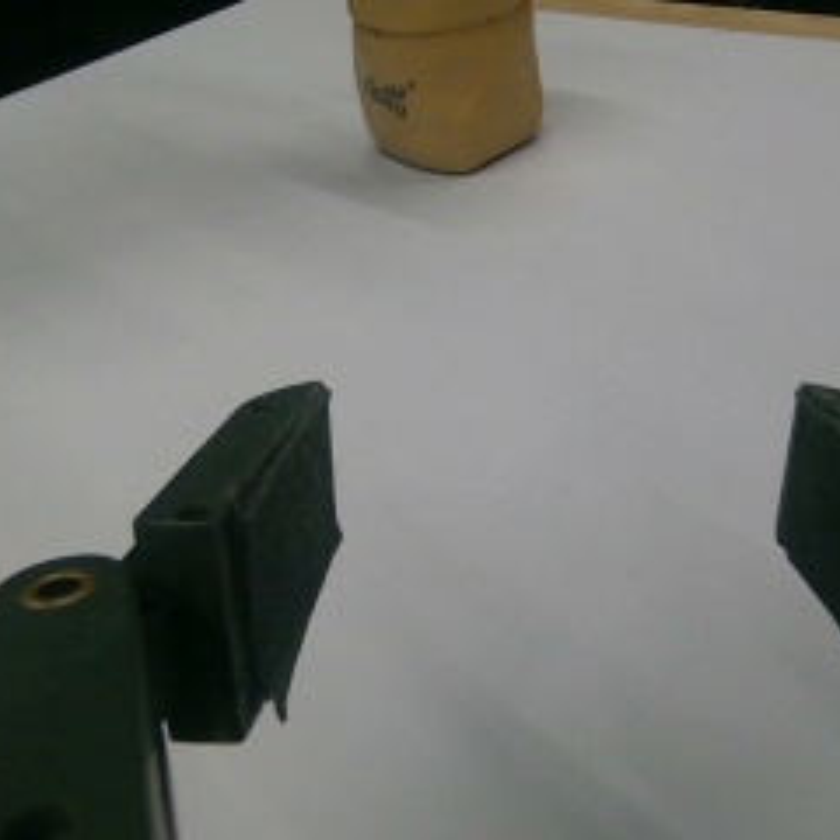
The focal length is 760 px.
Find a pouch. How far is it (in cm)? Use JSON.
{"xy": [446, 82], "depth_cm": 29.7}
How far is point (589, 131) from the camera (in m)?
0.339
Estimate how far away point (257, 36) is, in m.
0.524
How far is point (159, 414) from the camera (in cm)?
23.2
